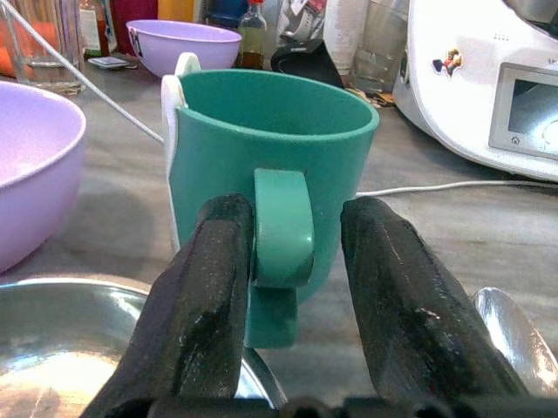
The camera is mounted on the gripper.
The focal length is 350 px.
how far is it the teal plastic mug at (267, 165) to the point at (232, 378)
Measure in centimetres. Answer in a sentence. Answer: Measured point to point, the teal plastic mug at (267, 165) and the point at (232, 378) are 6 centimetres apart.
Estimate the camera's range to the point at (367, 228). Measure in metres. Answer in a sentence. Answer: The point at (367, 228) appears at a camera distance of 0.08 metres.
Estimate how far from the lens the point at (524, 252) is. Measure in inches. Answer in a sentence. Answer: The point at (524, 252) has a depth from the camera of 9 inches.
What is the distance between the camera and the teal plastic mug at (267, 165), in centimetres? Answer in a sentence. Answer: The distance between the lens and the teal plastic mug at (267, 165) is 12 centimetres.
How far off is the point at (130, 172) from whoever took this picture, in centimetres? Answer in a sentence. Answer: Along the camera's viewing axis, the point at (130, 172) is 26 centimetres out.
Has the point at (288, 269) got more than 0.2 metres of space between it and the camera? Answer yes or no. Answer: no
